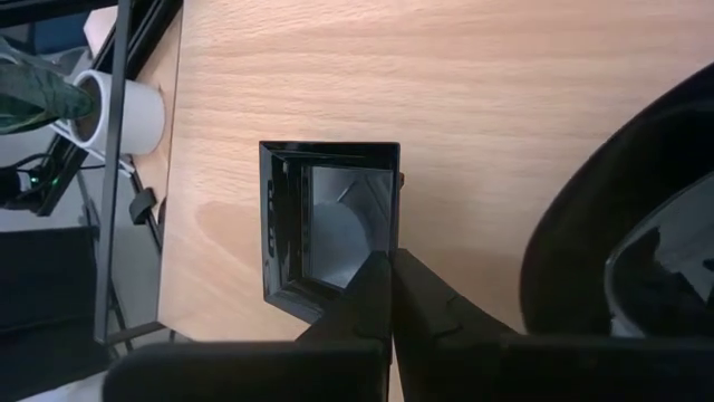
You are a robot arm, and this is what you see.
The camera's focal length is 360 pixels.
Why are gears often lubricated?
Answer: Lubrication reduces friction and wear between the gear teeth.
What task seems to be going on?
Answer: The gripper seems to be reaching for or handling the black square object on the table.
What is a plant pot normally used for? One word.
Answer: Planting
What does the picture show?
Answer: A black square open container sits on a light wooden table near dark gripper fingers, with a round black object to the right and a potted plant at the upper left.
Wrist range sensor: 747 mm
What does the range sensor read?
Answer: The wrist range sensor reads 747 mm.
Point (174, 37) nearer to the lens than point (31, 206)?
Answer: Yes
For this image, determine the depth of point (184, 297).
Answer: 8.1 in
